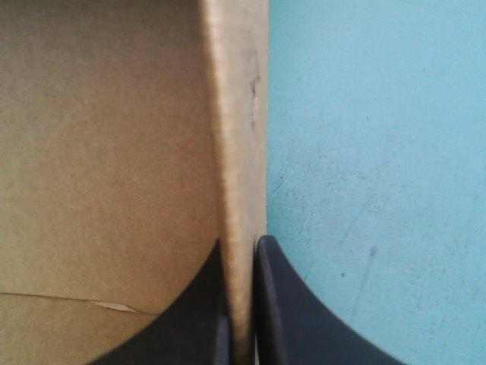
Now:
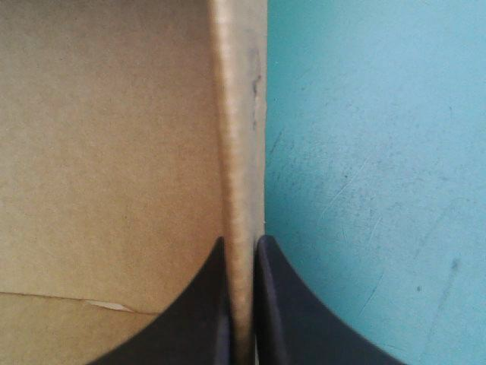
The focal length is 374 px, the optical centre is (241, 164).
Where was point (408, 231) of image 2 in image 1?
[334, 224]
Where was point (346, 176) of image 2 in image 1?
[281, 177]
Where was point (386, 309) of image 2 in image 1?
[316, 293]
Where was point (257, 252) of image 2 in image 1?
on the gripper
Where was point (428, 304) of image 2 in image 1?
[351, 287]
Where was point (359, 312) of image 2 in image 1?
hidden
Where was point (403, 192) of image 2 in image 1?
[329, 190]
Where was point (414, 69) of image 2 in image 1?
[337, 84]
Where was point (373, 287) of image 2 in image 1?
[304, 274]
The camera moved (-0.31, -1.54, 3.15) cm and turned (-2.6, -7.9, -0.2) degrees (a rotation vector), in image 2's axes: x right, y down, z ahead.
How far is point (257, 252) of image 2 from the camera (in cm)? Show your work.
In image 1: it moves with the camera, so can't triangulate
Estimated depth ~ 10.6 cm
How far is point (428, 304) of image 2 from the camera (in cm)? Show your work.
In image 1: (351, 287)
Lens distortion: small
Corrected for the turn = (351, 287) rotated by (2.6, 7.9, 0.2) degrees = (407, 275)
Shift in y = 275 - 304 = -29 px
Pixels from centre = 275 - 164 = 111 px
Depth = (focal length * move down - pixels from centre * move ahead) / shift = (374 * (-1.54) - 111 * 3.15) / (-29) = (-575.96 - 349.65) / (-29) = -925.61 / (-29) = 31.9 cm
